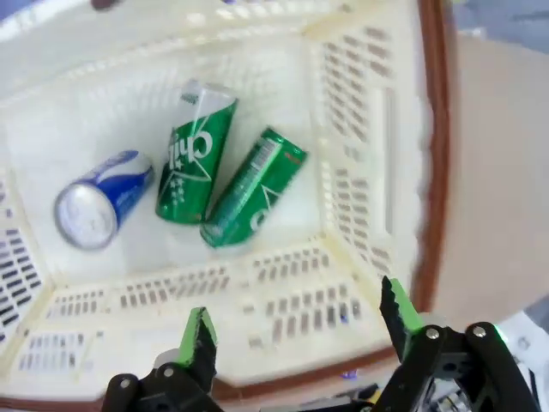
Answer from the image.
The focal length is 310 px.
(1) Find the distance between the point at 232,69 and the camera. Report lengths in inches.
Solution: Its depth is about 11.3 inches.
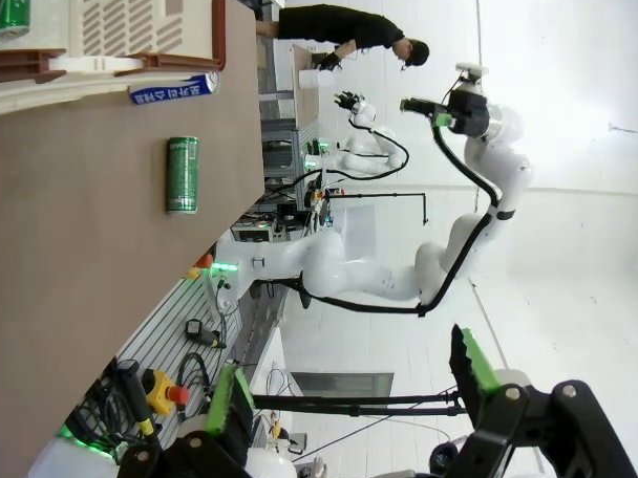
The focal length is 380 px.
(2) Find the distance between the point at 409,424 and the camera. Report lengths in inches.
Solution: Its depth is about 104.3 inches.
